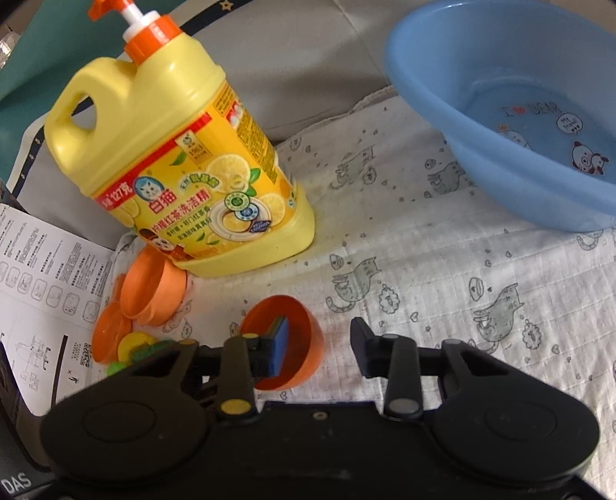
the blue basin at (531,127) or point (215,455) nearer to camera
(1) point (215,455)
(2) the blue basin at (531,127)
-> 1
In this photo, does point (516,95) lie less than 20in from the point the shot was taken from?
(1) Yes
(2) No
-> 1
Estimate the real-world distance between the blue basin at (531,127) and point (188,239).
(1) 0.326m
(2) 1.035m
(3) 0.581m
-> 1
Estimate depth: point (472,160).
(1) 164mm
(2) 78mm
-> 1
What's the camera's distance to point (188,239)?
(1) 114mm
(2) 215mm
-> 2
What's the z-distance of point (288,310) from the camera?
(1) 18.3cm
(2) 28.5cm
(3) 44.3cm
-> 1
